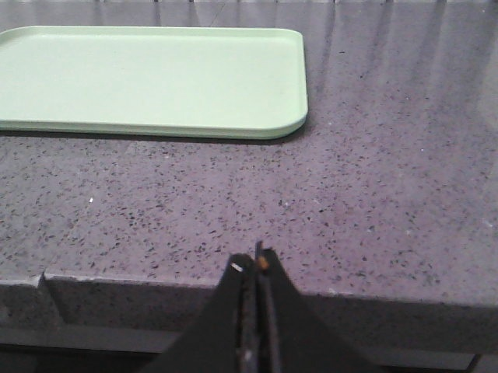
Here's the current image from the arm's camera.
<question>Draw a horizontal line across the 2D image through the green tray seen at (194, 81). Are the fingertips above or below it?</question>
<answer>Below</answer>
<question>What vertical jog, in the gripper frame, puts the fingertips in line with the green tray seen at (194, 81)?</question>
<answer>Up 2.8 cm</answer>
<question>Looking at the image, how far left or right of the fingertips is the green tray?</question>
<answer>Left 5.4 cm</answer>
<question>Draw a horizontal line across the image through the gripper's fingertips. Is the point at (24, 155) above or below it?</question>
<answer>Above</answer>
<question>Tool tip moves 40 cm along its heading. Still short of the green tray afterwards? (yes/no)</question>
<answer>No</answer>
